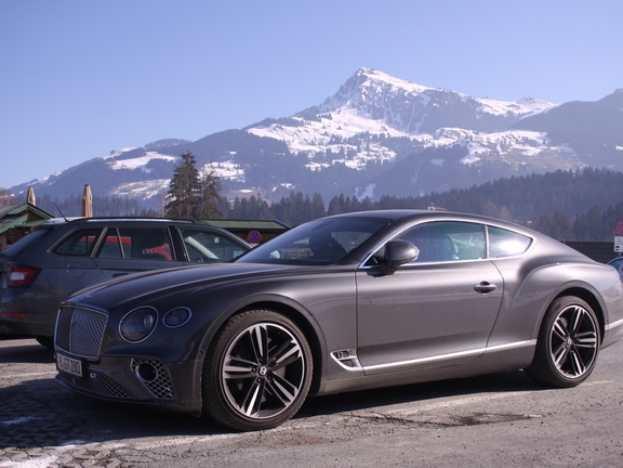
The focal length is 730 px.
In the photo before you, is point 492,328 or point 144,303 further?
point 492,328

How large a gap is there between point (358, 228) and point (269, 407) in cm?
163

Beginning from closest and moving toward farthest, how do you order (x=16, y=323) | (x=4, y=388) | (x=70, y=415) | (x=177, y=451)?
(x=177, y=451), (x=70, y=415), (x=4, y=388), (x=16, y=323)

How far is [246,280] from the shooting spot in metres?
4.78

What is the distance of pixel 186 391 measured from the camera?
441 cm

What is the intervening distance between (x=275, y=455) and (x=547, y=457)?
60.0 inches

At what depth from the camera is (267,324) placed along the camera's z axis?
4.69 metres

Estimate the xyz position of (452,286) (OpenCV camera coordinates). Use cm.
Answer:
(106, 39, 550)

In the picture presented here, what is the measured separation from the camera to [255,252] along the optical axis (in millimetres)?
6014

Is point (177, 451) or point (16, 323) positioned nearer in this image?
point (177, 451)

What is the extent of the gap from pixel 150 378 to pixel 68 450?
0.60 m

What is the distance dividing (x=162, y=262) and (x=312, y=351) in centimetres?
394

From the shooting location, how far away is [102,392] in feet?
15.1

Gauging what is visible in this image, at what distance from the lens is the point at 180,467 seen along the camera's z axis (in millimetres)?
3883

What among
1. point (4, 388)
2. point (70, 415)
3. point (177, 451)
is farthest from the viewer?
point (4, 388)

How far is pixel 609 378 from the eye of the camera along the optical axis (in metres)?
6.69

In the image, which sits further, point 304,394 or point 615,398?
point 615,398

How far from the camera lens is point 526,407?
17.8ft

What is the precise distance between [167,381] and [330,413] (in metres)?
1.34

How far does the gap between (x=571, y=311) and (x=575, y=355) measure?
1.24ft

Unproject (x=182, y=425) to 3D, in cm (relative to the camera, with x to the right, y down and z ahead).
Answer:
(-85, 125, 481)

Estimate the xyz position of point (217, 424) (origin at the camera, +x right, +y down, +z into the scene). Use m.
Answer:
(-0.61, 1.24, 4.80)

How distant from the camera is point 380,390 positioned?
6071 mm
